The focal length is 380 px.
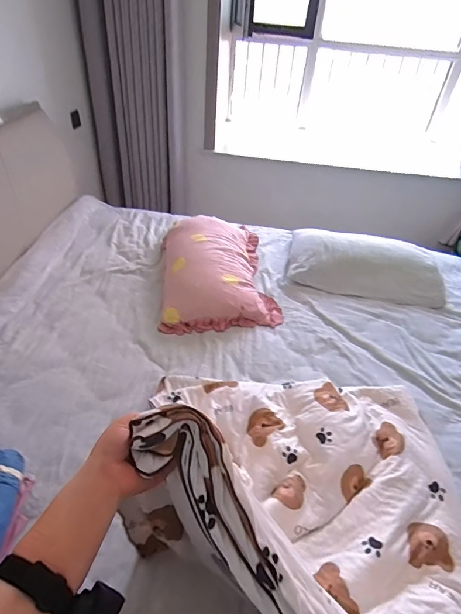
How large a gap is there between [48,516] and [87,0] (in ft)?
8.321

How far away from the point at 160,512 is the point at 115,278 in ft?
3.752

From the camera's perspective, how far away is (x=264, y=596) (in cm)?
44.1

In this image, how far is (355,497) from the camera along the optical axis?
3.022 feet

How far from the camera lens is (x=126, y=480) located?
17.40 inches

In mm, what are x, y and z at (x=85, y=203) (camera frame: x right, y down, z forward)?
(-758, -541, 2014)

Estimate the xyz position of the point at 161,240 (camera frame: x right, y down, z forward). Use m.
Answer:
(-0.330, -0.316, 1.832)

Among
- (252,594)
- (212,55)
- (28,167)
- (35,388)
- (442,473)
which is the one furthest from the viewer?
(212,55)

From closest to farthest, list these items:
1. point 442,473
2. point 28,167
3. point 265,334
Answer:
point 442,473 → point 265,334 → point 28,167

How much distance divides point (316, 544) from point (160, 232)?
1.493m

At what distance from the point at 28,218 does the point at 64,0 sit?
4.375ft

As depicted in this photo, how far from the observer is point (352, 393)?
1191 mm

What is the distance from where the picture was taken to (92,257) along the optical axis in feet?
5.629

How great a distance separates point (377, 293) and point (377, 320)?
0.237m

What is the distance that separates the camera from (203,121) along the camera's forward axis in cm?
249.8

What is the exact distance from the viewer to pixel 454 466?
1041 mm

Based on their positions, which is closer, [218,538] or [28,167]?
[218,538]

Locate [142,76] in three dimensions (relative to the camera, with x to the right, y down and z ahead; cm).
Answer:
(-51.3, -134.1, 224.0)

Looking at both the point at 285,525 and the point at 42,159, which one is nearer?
the point at 285,525

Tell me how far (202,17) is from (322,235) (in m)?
1.474

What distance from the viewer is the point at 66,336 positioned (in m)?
1.308

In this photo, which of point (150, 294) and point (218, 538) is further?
point (150, 294)

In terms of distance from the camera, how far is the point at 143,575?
803mm
